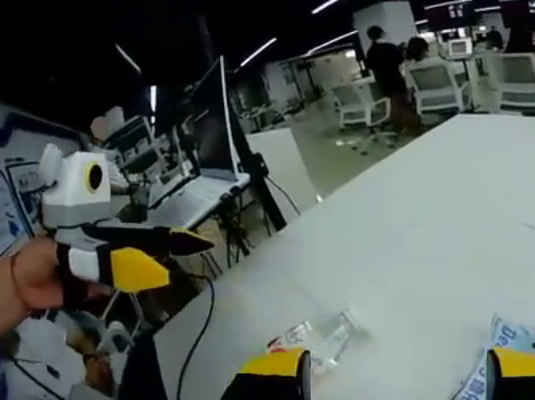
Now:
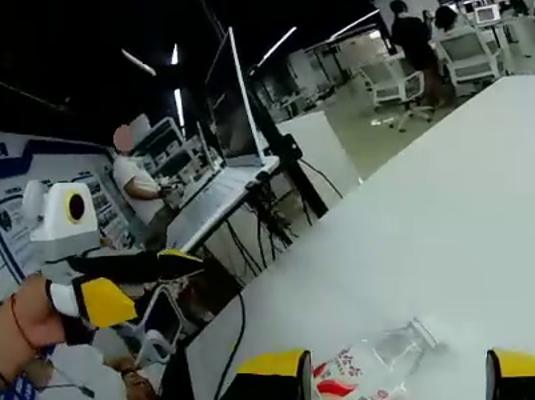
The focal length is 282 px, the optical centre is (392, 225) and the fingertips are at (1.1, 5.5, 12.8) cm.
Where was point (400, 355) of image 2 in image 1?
[332, 335]
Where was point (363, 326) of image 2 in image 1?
[308, 316]
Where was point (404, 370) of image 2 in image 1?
[335, 345]
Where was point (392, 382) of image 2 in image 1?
[325, 353]
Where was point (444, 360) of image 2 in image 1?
[366, 342]
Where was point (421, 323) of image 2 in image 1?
[350, 312]
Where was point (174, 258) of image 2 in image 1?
[185, 236]
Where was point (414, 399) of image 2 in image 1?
[342, 371]
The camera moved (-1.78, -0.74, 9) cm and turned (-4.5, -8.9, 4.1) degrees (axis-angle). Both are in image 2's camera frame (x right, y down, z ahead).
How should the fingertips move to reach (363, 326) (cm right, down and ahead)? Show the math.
Match in image 1: (308, 316)
Lens distortion: too large to triangulate
Depth by eye ≈ 29.6 cm
Right of the camera ≈ -3.2 cm
Down from the camera ≈ 11.1 cm
Offset = (right, down, depth) − fingertips = (-3.2, 11.1, 29.6) − (1.1, 5.5, 12.8) = (-4.3, 5.6, 16.8) cm
Between the fingers? no
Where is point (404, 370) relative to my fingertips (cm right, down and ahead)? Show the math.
Match in image 1: (335, 345)
Lens distortion: significant, but it mostly cancels in the depth
Corrected for the turn = (335, 345) rotated by (4.5, 8.9, -4.1) degrees = (388, 320)
Shift in y = 320 − 370 = -50 px
Pixels from centre = 320 − 225 = 95 px
Depth = (focal length × move down − pixels from centre × move ahead) / shift = (282 × (-0.74) − 95 × 9) / (-50) = (-208.68 − 855) / (-50) = -1063.68 / (-50) = 21.3 cm
Right of the camera ≈ 1.0 cm
Down from the camera ≈ 12.1 cm
Offset = (right, down, depth) − fingertips = (1.0, 12.1, 21.3) − (1.1, 5.5, 12.8) = (-0.1, 6.6, 8.5) cm
Between the fingers? no
